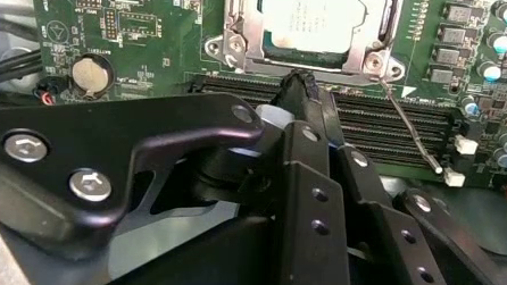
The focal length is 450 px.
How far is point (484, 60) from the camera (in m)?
0.22
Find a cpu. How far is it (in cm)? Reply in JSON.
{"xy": [317, 7], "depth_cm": 21.3}
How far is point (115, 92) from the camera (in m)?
0.26
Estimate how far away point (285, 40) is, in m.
0.22
